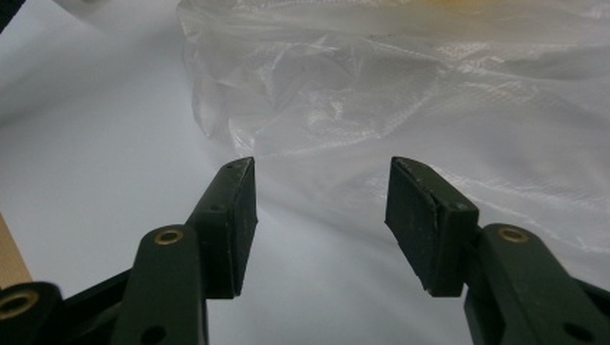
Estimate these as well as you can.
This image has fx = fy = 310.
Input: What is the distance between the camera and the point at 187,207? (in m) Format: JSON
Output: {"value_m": 0.181}
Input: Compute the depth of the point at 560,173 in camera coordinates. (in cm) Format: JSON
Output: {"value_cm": 14.0}
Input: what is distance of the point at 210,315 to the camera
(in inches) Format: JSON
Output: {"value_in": 5.9}
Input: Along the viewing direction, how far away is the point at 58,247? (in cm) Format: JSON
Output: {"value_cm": 19.2}
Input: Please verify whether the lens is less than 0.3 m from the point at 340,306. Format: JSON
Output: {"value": true}
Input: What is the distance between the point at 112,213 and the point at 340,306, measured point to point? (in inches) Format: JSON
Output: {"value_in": 5.9}
